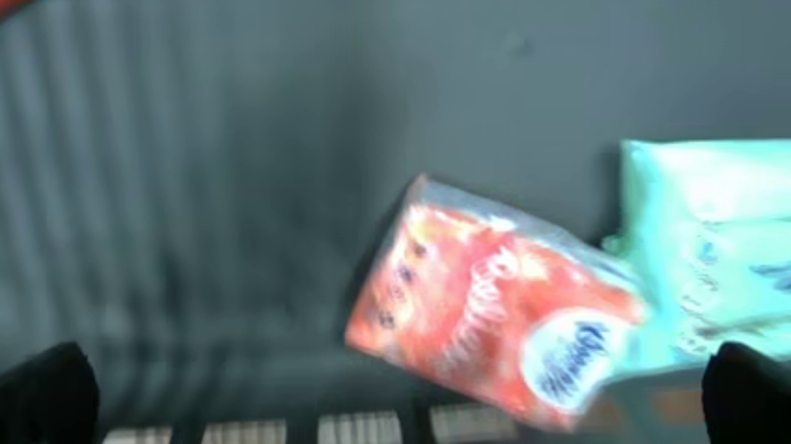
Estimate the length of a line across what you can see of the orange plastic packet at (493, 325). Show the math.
Real size ≈ 5.5 cm
Edge pixels: (464, 393), (539, 220)
Size in the image = √((539 - 464)² + (393 - 220)²) = 189 px
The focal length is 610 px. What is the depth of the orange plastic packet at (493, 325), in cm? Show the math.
Distance from the camera = focal length · real size / size in the image = 610 · 5.5 / 189 = 17.8 cm
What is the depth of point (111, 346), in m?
0.197
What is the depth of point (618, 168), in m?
0.195
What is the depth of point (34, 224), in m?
0.183
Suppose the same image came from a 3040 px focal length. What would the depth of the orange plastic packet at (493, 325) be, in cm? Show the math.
Distance from the camera = focal length · real size / size in the image = 3040 · 5.5 / 189 = 88.5 cm
